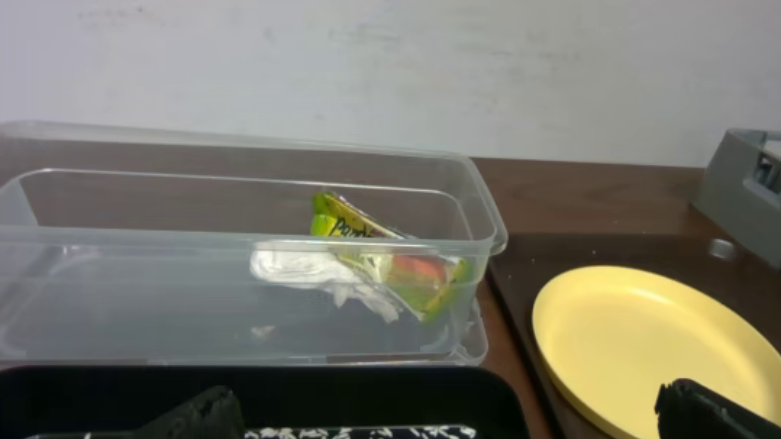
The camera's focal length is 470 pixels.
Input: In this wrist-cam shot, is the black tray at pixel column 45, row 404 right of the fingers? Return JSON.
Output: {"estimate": false}
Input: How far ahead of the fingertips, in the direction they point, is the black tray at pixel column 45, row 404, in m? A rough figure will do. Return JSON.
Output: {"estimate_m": 0.10}
